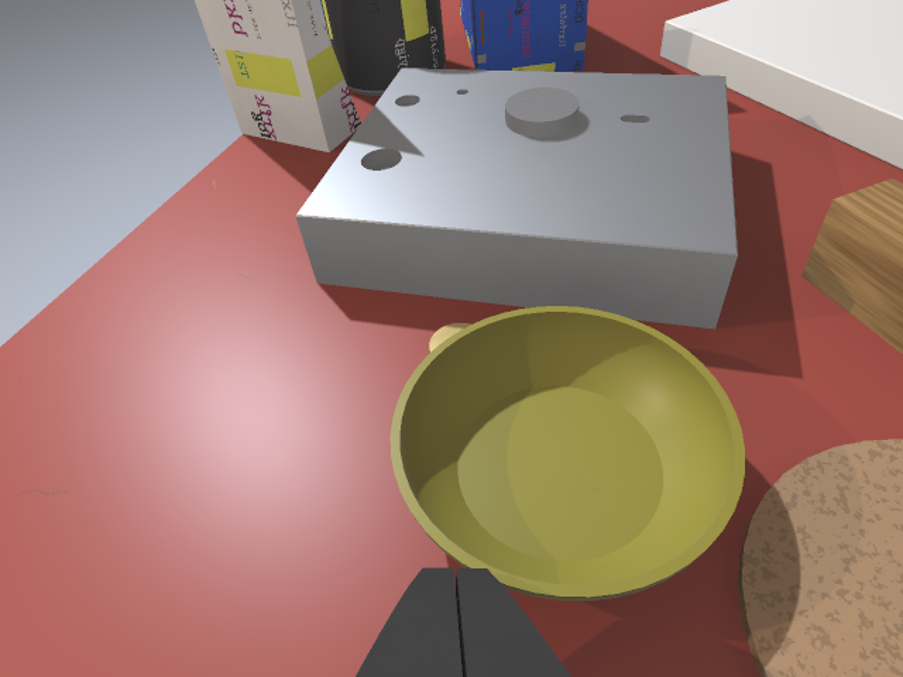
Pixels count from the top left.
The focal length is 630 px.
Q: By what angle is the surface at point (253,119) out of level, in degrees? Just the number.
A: 90
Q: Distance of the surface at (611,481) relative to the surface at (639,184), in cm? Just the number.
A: 10.8
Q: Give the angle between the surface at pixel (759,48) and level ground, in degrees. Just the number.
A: 0
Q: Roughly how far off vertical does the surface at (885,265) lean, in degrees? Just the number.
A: 0
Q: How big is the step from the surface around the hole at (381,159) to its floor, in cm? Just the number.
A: 0.6
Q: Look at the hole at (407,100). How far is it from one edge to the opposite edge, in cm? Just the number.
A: 1.1
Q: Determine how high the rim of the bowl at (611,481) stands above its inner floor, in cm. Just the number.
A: 1.9
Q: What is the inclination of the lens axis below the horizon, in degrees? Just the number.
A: 46
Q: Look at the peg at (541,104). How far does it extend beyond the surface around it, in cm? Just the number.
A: 0.7
